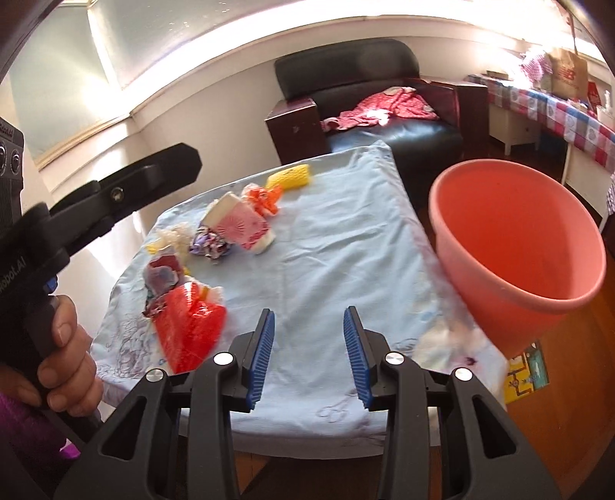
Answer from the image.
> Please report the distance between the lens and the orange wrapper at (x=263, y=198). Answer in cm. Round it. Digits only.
34
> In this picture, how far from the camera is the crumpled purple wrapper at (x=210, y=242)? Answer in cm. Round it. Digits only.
31
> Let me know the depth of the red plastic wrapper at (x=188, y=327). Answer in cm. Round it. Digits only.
19
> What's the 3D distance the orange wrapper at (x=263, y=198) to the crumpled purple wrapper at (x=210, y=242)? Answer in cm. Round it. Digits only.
10
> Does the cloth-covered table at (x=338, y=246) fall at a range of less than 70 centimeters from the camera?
yes
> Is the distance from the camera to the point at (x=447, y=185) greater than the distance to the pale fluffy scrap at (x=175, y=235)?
no
